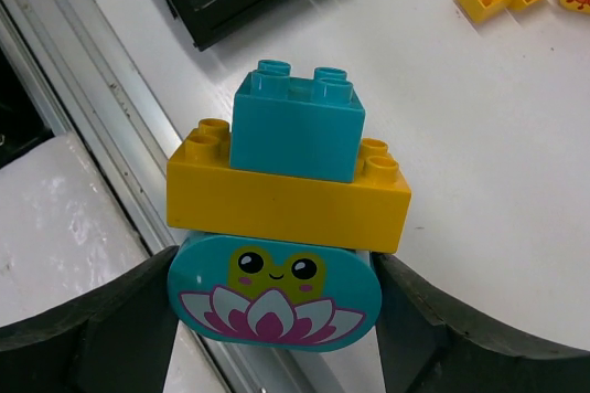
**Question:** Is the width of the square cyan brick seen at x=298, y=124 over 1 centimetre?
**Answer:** yes

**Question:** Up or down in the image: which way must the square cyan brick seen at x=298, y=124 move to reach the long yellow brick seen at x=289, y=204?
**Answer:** down

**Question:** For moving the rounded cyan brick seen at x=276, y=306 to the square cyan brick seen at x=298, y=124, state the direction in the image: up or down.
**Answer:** up

